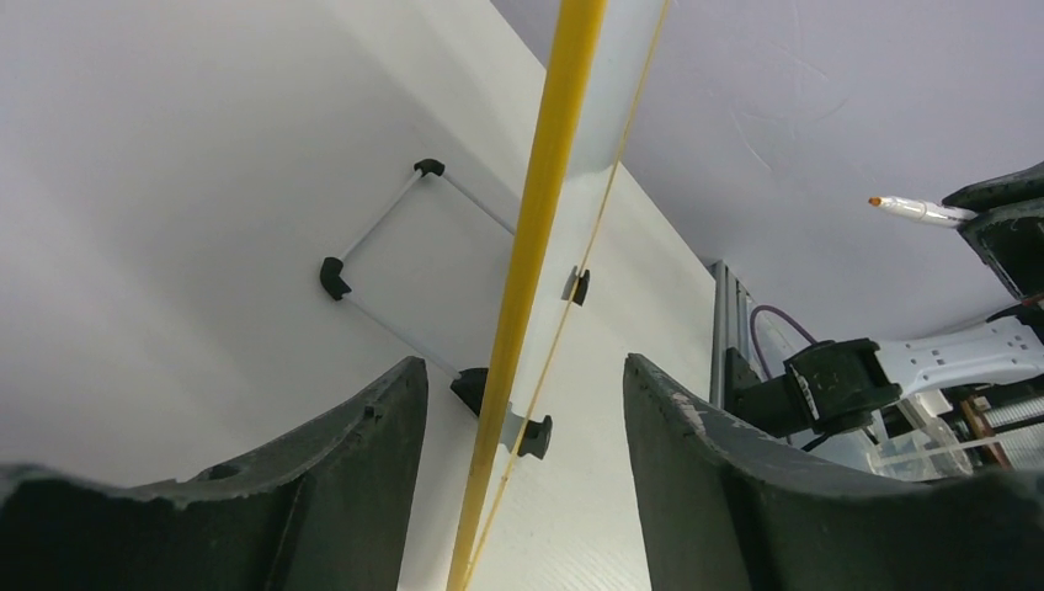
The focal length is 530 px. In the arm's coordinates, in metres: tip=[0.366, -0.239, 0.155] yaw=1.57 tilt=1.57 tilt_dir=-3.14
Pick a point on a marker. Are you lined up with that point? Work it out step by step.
Marker: pixel (926, 212)
Going straight down, the gripper lands at: (308, 501)
Error right in the image ≈ 0.159 m
Error up in the image ≈ 0.099 m
Image right, in the arm's axes = (cos(yaw), sin(yaw)) = (cos(1.57), sin(1.57)) = (0.001, 1.000)
Image up, in the arm's axes = (-sin(yaw), cos(yaw)) = (-1.000, 0.001)
Move = error right × image right + error up × image up = 0.159 × (0.001, 1.000) + 0.099 × (-1.000, 0.001) = (-0.099, 0.159) m
Goal = tip + move = (0.366, -0.239) + (-0.099, 0.159) = (0.267, -0.080) m
Length of the move = √((-0.099)² + 0.159²) = 0.187 m
Lined up (within 0.02 m)? 0.187 ≥ 0.02, so no
